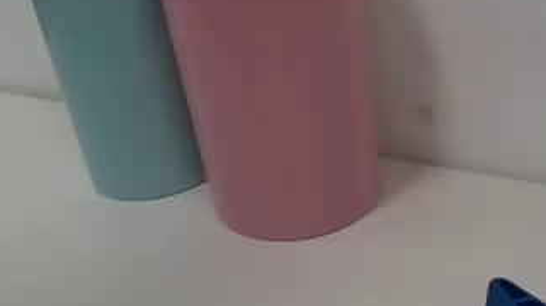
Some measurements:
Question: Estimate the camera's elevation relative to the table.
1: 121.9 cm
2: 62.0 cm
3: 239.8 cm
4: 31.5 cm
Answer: 4

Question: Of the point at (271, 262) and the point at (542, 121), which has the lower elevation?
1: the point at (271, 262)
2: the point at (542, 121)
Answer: 1

